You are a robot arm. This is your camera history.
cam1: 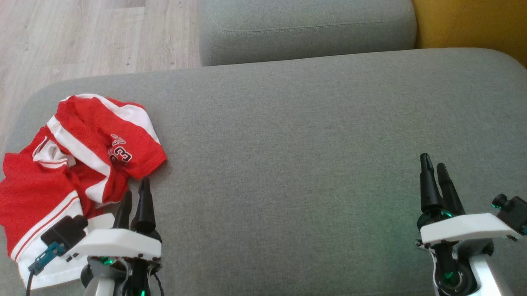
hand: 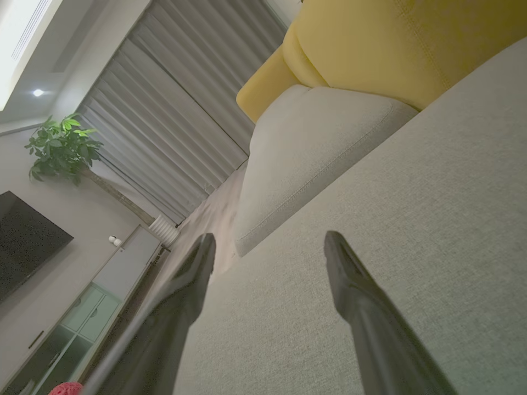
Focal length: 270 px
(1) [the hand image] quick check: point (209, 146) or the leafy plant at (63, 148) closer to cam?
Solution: the leafy plant at (63, 148)
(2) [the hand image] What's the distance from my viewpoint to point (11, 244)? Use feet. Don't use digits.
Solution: seven feet
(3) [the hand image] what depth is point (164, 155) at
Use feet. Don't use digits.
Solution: thirteen feet
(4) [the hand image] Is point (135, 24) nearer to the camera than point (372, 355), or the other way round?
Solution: point (372, 355)
